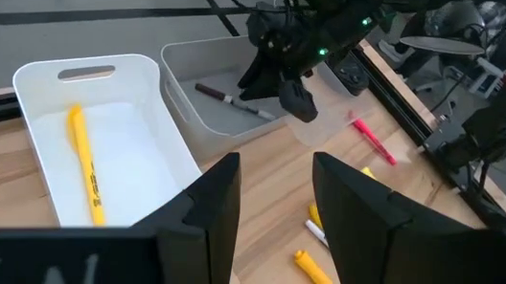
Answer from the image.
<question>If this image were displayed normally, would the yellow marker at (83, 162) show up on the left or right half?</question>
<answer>left</answer>
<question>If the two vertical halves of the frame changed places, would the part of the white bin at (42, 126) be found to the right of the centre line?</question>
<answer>yes</answer>
